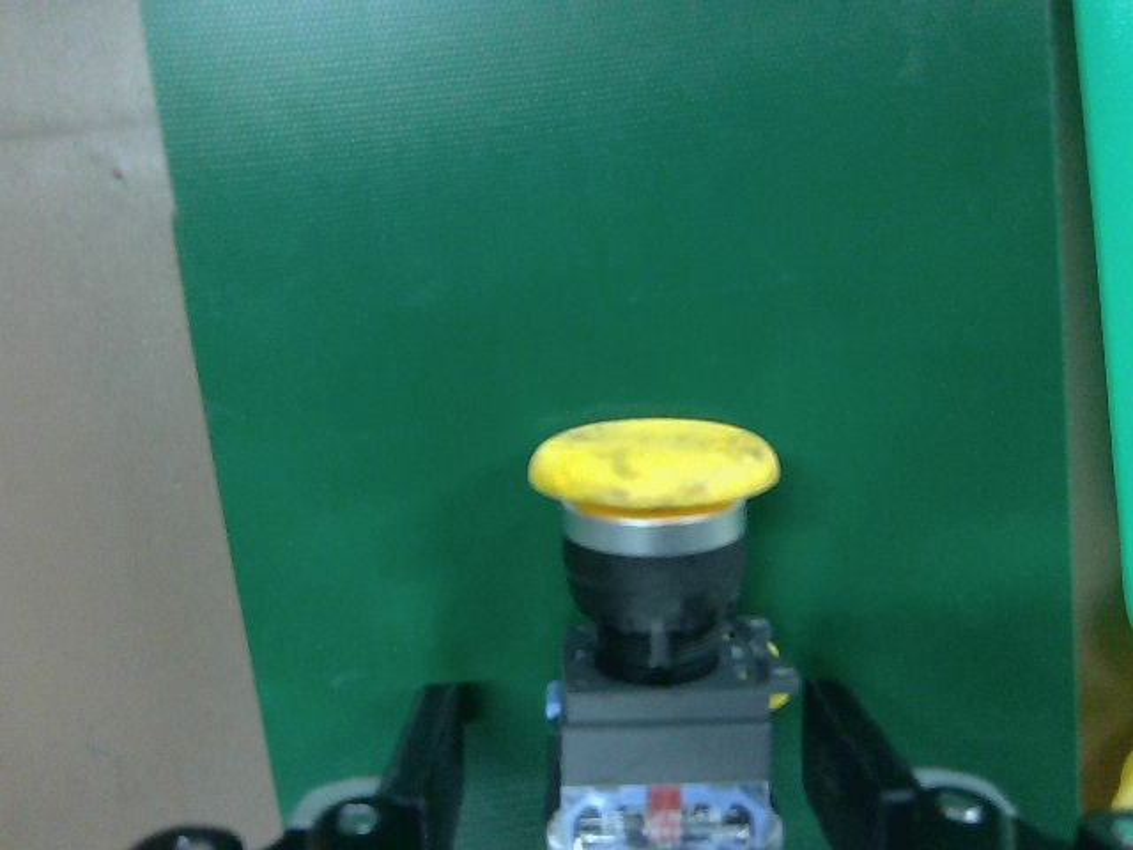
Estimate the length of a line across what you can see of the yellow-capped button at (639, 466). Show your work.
Physical size ~ 3.9 cm
Opposite edges: (530, 466), (778, 466)
Apparent size = 778 - 530 = 248 px
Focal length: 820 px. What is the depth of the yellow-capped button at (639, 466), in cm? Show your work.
Distance = focal length * physical size / apparent size = 820 * 3.9 / 248 = 12.9 cm
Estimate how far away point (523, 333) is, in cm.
13.9
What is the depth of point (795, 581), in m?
0.145
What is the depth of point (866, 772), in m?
0.116
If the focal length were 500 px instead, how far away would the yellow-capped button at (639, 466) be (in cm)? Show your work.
Distance = focal length * physical size / apparent size = 500 * 3.9 / 248 = 7.9 cm
